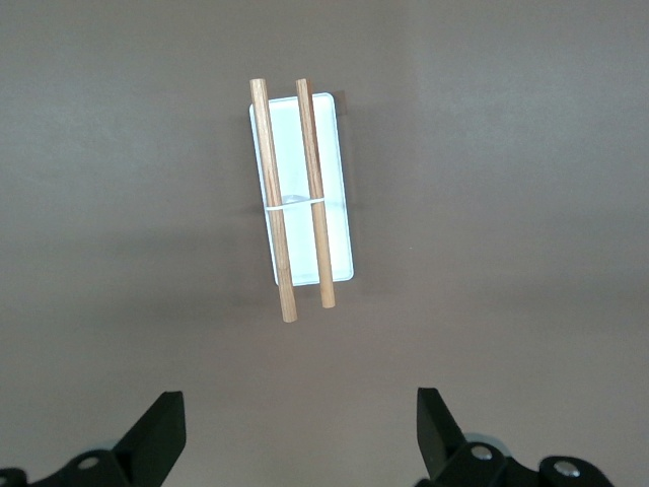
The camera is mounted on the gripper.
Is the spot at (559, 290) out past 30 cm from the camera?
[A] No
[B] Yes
B
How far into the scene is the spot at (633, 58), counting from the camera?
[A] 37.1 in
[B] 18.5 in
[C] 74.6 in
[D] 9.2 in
B
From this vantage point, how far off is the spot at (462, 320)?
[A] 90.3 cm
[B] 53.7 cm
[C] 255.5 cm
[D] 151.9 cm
B
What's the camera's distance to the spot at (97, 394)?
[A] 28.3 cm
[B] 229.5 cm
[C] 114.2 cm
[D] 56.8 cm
D
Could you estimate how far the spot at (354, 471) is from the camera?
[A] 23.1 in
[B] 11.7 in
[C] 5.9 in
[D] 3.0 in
A
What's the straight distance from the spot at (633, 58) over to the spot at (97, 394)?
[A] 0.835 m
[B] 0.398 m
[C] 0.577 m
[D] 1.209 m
A
